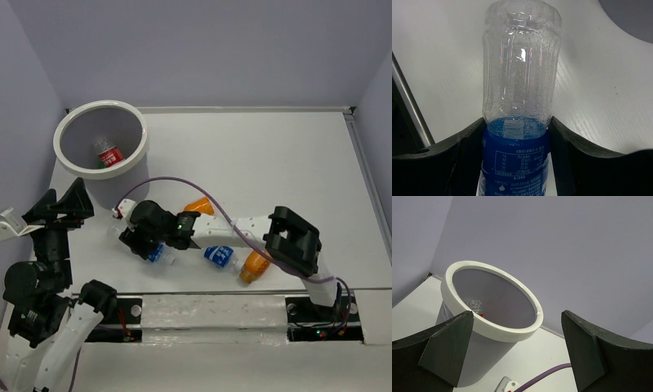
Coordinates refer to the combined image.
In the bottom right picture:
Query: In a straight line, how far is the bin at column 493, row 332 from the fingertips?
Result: 5.9 in
